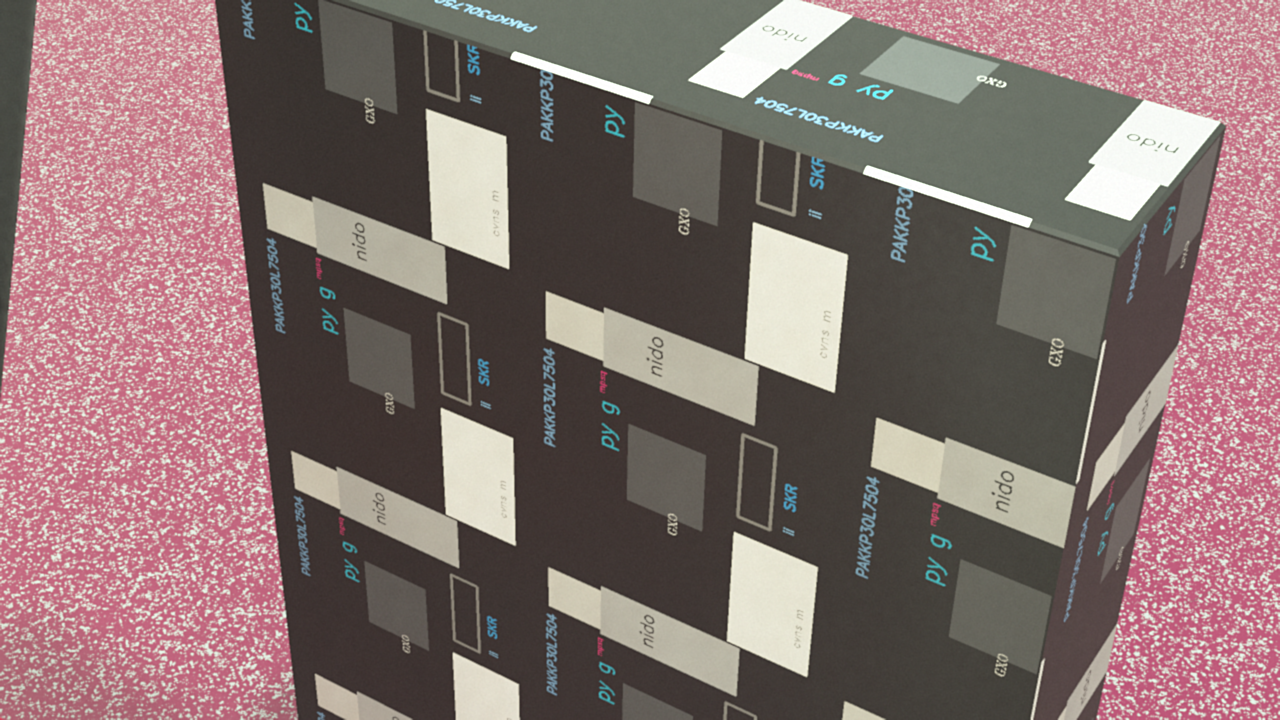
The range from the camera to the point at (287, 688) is 63.7 centimeters.
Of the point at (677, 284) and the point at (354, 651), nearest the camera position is the point at (677, 284).
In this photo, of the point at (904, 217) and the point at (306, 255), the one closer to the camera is the point at (904, 217).
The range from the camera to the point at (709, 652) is 45.3 centimeters.
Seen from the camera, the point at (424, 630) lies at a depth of 51.0 centimeters.
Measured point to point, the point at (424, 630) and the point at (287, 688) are 14.4 centimeters apart.
